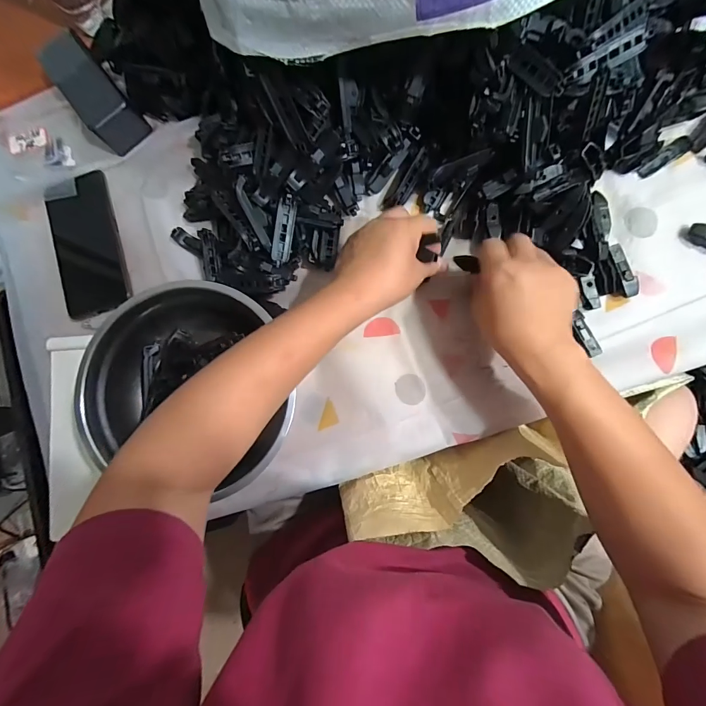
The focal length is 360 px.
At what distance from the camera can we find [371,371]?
0.38 m

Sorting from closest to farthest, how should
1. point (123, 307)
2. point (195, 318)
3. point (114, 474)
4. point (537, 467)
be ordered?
point (114, 474)
point (123, 307)
point (195, 318)
point (537, 467)

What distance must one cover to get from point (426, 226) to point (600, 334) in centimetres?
20.8

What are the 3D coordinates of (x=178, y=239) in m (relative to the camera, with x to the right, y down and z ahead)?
(-0.198, -0.129, 0.407)

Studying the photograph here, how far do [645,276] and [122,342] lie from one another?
523mm

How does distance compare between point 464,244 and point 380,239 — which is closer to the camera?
point 380,239

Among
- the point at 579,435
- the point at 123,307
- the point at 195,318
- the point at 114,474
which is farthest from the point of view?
the point at 195,318

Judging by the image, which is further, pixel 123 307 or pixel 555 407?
pixel 123 307

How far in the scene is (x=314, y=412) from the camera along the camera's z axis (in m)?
0.38

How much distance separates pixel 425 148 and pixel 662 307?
0.28 metres

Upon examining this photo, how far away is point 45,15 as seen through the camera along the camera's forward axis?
1.566 ft

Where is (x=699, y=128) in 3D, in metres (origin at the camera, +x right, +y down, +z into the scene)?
(0.353, -0.229, 0.365)

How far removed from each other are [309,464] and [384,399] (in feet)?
0.34

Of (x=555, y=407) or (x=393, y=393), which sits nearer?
(x=555, y=407)

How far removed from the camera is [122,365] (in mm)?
365

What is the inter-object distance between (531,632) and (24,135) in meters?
0.68

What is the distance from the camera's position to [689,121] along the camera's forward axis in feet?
1.20

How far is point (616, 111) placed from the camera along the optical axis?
0.34 m

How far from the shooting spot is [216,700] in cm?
17.4

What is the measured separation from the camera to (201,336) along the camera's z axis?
41.2 cm

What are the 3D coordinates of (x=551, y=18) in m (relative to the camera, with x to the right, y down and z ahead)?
(0.166, -0.280, 0.301)

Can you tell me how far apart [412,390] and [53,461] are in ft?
1.33

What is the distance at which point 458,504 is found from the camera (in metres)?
0.33
